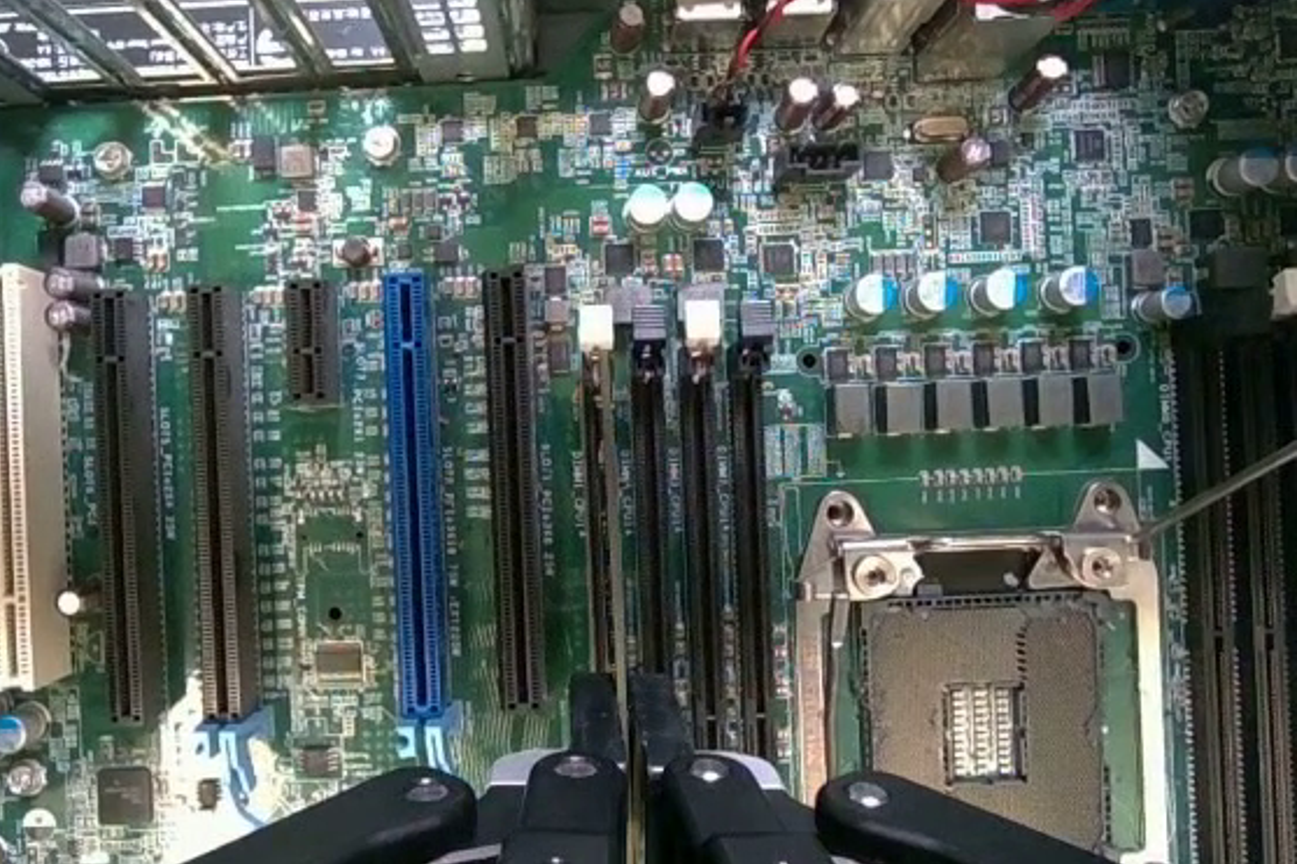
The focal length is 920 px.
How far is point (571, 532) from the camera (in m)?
0.194
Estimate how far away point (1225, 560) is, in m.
0.189
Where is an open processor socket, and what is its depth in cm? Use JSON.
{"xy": [993, 695], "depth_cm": 19.0}
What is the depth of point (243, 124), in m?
0.197
